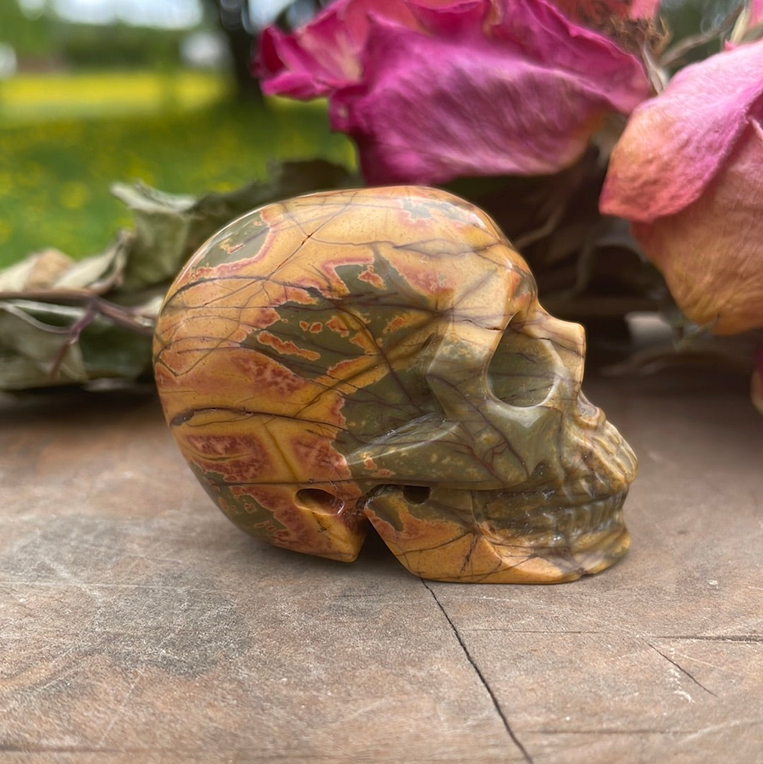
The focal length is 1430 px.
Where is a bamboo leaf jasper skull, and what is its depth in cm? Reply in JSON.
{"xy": [391, 389], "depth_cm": 14.2}
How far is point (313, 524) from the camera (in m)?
0.147
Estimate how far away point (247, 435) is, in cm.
14.4
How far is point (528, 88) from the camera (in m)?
0.173
